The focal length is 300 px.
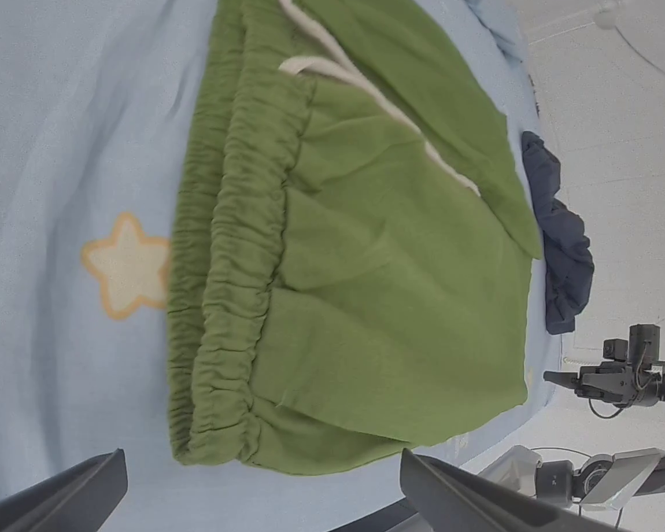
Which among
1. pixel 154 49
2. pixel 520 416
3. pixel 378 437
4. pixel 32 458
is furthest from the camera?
pixel 520 416

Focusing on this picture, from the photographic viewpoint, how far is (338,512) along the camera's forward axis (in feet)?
0.471

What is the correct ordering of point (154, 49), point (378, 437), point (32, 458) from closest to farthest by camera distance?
point (32, 458) < point (154, 49) < point (378, 437)

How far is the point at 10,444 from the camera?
49 mm

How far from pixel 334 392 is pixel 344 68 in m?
0.163

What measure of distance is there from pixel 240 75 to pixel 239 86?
0.011m

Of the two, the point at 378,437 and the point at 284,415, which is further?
the point at 378,437

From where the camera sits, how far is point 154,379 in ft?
0.294

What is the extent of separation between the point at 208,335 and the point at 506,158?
330 millimetres

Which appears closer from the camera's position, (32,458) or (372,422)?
(32,458)

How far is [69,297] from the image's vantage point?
7.3 cm

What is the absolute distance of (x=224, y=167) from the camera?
10.1 cm

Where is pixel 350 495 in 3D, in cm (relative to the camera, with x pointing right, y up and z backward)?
(1.7, -13.6, -15.1)

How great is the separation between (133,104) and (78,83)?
24mm

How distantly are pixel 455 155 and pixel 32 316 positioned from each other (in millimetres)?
285

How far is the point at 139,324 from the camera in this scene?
8.9cm

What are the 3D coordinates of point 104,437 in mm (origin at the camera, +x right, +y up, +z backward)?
(-77, -58, -73)

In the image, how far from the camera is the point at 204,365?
0.287 feet

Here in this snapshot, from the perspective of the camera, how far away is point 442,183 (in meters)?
0.192

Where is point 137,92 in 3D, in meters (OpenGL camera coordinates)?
(-0.074, 0.074, -0.098)

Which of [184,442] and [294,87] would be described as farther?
[294,87]

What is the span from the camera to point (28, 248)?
0.213 feet

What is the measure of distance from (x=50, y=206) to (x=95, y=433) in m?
0.080
